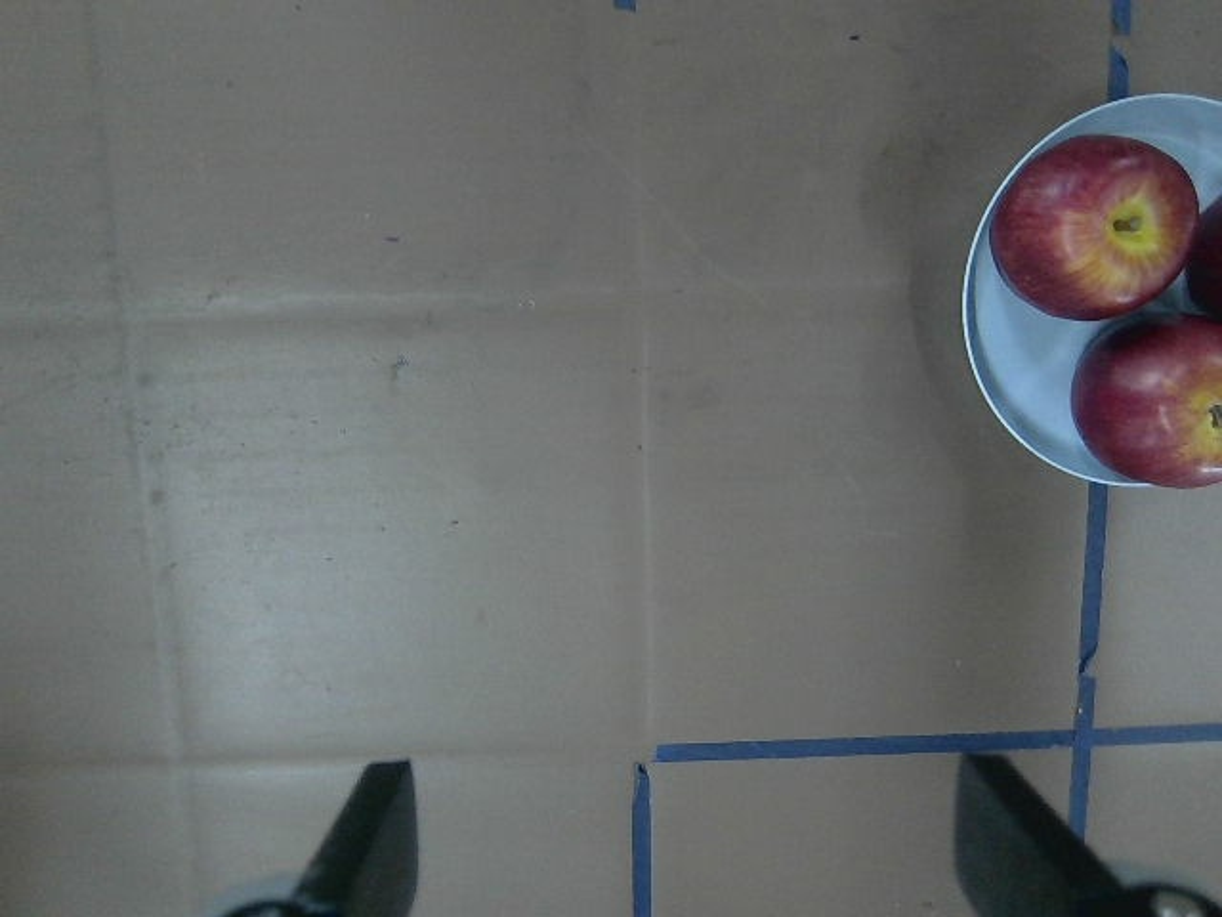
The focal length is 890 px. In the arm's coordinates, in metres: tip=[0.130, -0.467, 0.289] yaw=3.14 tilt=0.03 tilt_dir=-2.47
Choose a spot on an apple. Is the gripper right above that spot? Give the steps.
Apple: pixel (1096, 218)
Spot straight below the gripper: (629, 524)
Offset right in the picture ≈ 0.196 m
Offset up in the picture ≈ 0.134 m
Picture right, in the arm's axes = (cos(yaw), sin(yaw)) = (cos(3.14), sin(3.14)) = (-1.000, 0.002)
Picture up, in the arm's axes = (-sin(yaw), cos(yaw)) = (-0.002, -1.000)
Move = offset right * picture right + offset up * picture up = 0.196 * (-1.000, 0.002) + 0.134 * (-0.002, -1.000) = (-0.196, -0.134) m
Target = tip + move = (0.130, -0.467) + (-0.196, -0.134) = (-0.066, -0.601) m
Distance to move = sqrt((-0.196)^2 + (-0.134)^2) = 0.237 m
Lined up (within 0.02 m)? 0.237 >= 0.02, so no
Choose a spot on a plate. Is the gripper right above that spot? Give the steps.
Plate: pixel (1024, 352)
Spot straight below the gripper: (629, 524)
Offset right in the picture ≈ 0.199 m
Offset up in the picture ≈ 0.082 m
Picture right, in the arm's axes = (cos(yaw), sin(yaw)) = (cos(3.14), sin(3.14)) = (-1.000, 0.002)
Picture up, in the arm's axes = (-sin(yaw), cos(yaw)) = (-0.002, -1.000)
Move = offset right * picture right + offset up * picture up = 0.199 * (-1.000, 0.002) + 0.082 * (-0.002, -1.000) = (-0.199, -0.082) m
Target = tip + move = (0.130, -0.467) + (-0.199, -0.082) = (-0.069, -0.549) m
Distance to move = sqrt((-0.199)^2 + (-0.082)^2) = 0.215 m
Lined up (within 0.02 m)? 0.215 >= 0.02, so no
